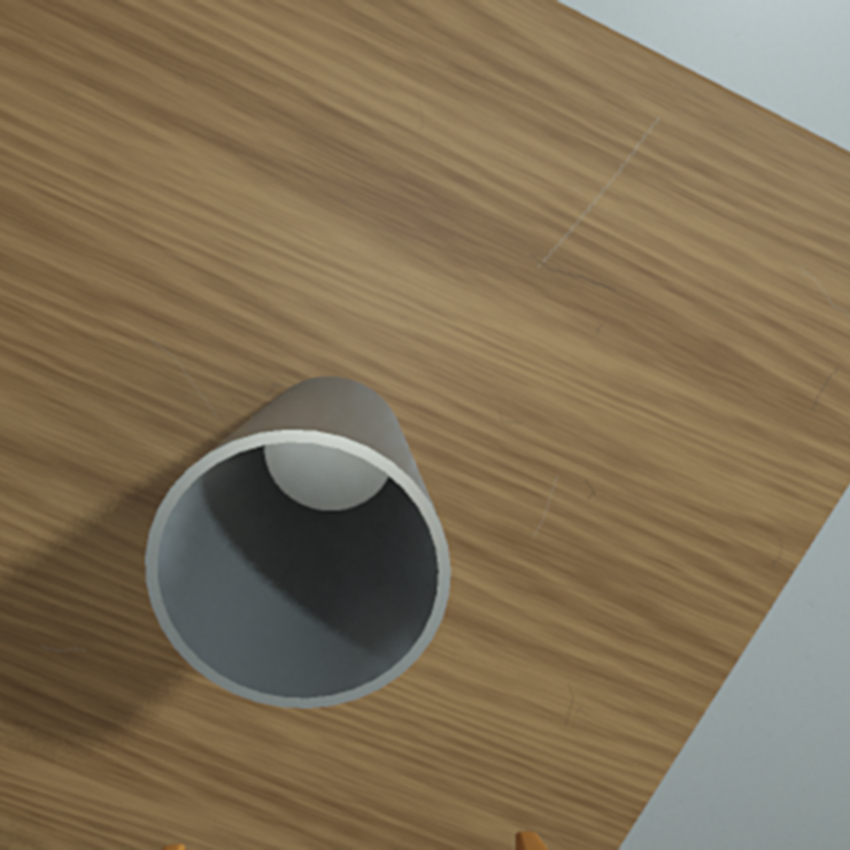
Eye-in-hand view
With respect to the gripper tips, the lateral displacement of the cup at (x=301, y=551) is 2.3 cm left.
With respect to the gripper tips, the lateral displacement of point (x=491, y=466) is 4.6 cm right.
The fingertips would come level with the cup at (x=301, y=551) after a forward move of 14.2 cm.
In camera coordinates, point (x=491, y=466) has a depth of 32.6 cm.
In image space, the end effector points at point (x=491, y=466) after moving up.
